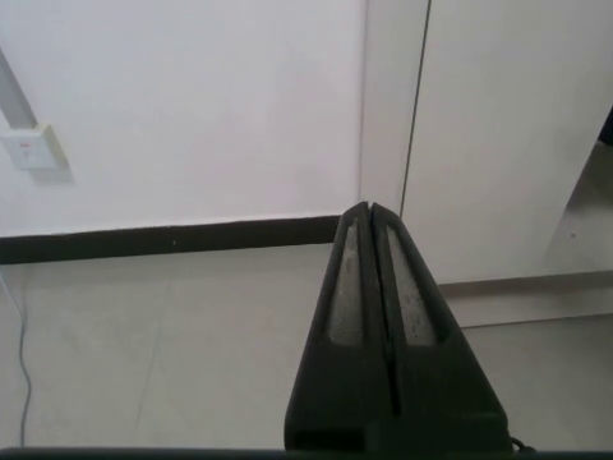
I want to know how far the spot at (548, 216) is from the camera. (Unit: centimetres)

~57.4 cm.

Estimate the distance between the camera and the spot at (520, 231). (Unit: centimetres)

~58.9 cm.

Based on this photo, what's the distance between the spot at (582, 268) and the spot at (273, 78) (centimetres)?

~60.1 cm.

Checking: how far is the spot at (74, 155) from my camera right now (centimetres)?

~73.5 cm.

